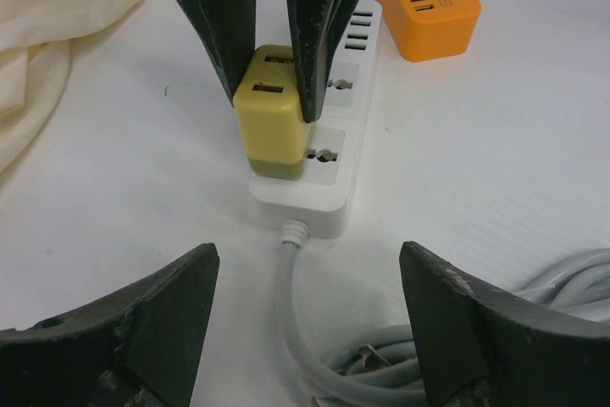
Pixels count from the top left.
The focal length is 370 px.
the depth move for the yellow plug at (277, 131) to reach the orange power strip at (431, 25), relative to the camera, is farther
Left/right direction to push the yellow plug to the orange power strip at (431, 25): right.
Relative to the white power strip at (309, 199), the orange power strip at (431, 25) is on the right in the image.
